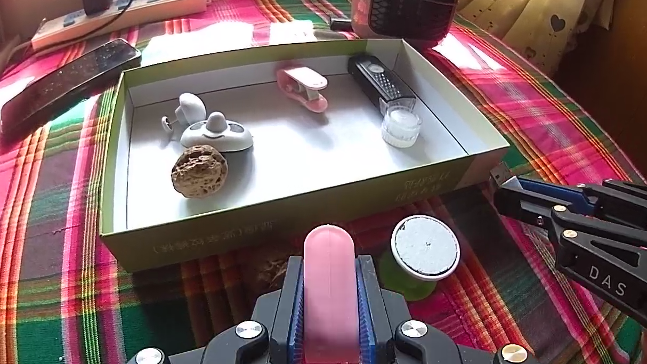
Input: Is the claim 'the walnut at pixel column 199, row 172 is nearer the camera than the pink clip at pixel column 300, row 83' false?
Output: no
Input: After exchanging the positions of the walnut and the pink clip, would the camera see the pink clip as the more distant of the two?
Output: no
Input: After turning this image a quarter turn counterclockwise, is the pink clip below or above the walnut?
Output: above
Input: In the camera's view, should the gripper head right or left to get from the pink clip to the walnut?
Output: left
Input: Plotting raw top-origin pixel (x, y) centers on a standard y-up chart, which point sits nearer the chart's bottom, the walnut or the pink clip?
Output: the pink clip
